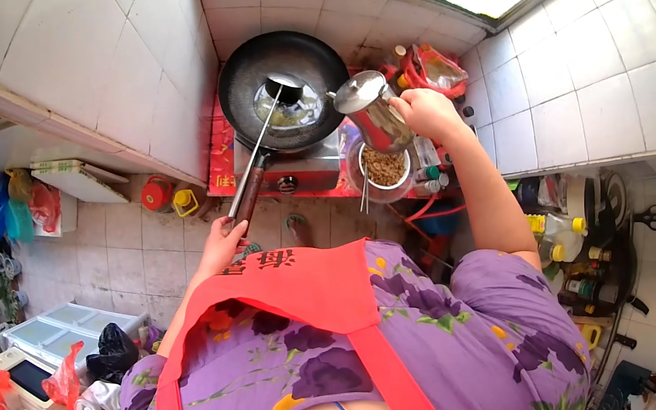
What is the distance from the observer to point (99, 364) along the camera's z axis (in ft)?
1.874

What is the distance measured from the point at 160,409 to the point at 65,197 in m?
1.688

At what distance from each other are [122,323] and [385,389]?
1.362 metres

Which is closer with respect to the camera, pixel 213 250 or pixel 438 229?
pixel 213 250

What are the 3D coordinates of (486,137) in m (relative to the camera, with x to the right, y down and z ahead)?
(0.466, -0.196, 0.699)

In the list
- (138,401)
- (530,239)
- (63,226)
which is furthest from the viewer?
(63,226)

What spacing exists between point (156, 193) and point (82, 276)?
91.6 cm

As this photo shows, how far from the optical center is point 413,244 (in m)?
1.497

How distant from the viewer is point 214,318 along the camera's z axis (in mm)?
241

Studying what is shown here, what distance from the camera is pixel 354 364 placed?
0.616ft

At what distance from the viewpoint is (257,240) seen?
1341mm

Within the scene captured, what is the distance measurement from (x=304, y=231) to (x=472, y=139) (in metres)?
1.090

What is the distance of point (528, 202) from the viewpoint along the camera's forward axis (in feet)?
1.940

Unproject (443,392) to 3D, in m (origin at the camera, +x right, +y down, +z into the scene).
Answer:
(0.081, 0.128, 0.145)

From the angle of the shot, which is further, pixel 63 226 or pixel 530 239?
pixel 63 226

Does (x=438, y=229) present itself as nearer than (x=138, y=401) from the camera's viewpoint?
No

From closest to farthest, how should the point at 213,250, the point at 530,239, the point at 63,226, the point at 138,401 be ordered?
the point at 138,401 < the point at 530,239 < the point at 213,250 < the point at 63,226

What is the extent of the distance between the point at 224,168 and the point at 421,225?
1002mm

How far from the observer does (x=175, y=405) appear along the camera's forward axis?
0.541 feet

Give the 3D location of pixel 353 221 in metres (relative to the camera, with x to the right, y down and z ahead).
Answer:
(0.137, 0.089, 1.457)

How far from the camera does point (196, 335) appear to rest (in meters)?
0.228

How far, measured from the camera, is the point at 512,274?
0.237 metres

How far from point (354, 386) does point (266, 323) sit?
10.4cm
